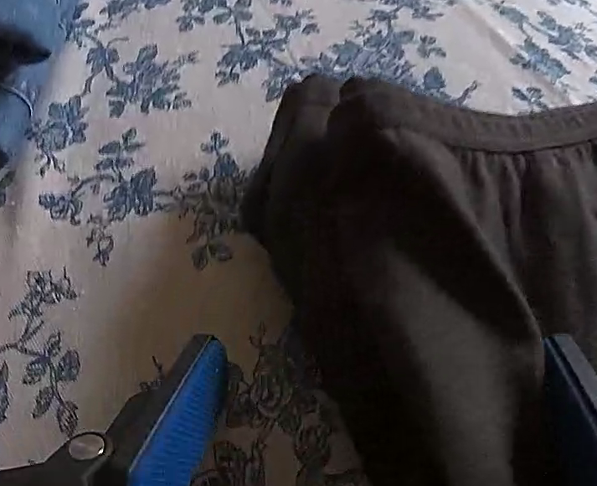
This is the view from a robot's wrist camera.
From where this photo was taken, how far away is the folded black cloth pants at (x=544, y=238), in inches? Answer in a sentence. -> Seen from the camera, the folded black cloth pants at (x=544, y=238) lies at a depth of 5.2in.
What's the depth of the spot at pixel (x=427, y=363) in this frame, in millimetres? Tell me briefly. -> The spot at pixel (x=427, y=363) sits 104mm from the camera.
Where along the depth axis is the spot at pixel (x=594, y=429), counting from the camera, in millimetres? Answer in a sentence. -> The estimated depth of the spot at pixel (x=594, y=429) from the camera is 75mm.
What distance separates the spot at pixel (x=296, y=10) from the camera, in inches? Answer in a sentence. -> The spot at pixel (x=296, y=10) lies at roughly 10.1in from the camera.
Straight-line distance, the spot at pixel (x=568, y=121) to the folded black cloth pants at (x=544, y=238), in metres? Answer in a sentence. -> The distance from the spot at pixel (x=568, y=121) to the folded black cloth pants at (x=544, y=238) is 0.059m.
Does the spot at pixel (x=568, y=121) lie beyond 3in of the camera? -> yep
